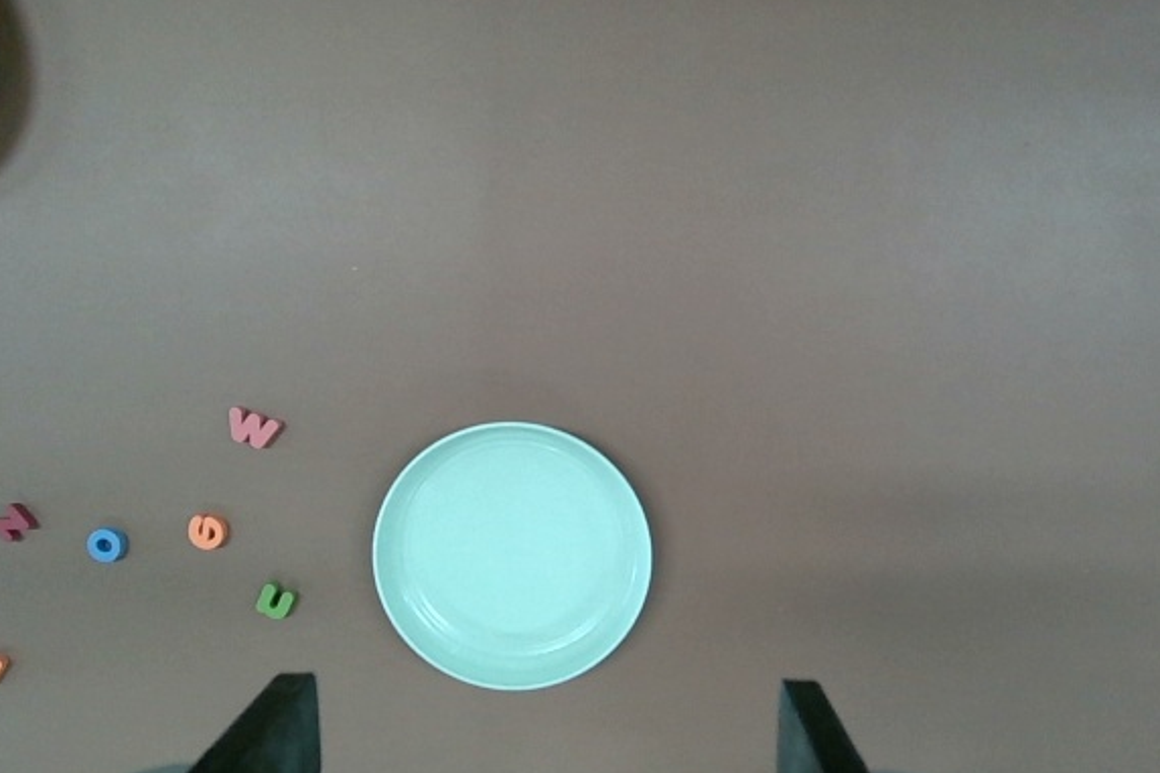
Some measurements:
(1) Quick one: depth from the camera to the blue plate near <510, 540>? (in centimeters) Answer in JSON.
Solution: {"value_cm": 57.7}
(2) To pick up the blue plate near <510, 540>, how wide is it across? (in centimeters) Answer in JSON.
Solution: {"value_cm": 19.7}
